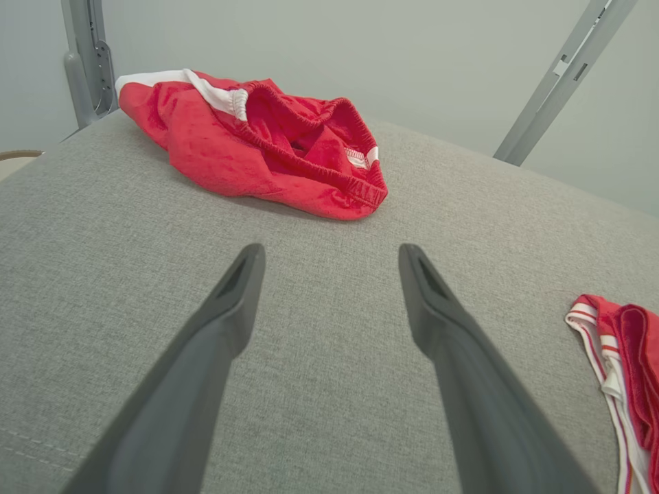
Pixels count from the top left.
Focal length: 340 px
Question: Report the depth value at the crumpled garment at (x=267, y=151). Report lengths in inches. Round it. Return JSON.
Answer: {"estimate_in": 11}

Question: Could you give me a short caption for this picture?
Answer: Robot gripper above crumpled clothing

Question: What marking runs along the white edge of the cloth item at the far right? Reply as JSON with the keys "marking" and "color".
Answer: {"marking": "stripes", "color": "red"}

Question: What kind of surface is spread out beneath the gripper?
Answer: A flat, grey fabric-like surface

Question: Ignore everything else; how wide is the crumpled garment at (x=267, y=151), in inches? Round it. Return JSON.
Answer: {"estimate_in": 4}

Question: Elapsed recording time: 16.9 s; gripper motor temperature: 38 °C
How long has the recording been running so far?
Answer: The recording has been running for 16.9 s.

